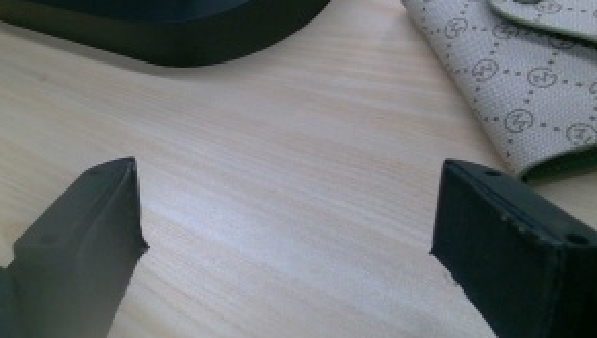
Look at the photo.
How far does the surface at <476, 242> sit from the surface at <485, 132> (centimeters)? Format: JSON
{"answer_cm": 10.0}

Between the surface at <62, 113> and the surface at <232, 142>, how far is it (centimeters)? Format: JSON
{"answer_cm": 10.2}

what depth is the surface at <249, 5> at
Measure in centimeters. Format: JSON
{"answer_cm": 20.1}

How far apart, point to point, are the surface at <298, 78> and the surface at <384, 37> (centimeters)? Format: JSON
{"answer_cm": 4.5}

Camera distance of the surface at <298, 78> (centimeters)? Format: JSON
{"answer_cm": 20.9}

Is the surface at <62, 113> less than 10 cm from the camera? Format: JSON
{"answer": false}

Determine whether the surface at <476, 242> or the surface at <232, 142> is closer to the camera. Format: JSON
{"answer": "surface at <476, 242>"}

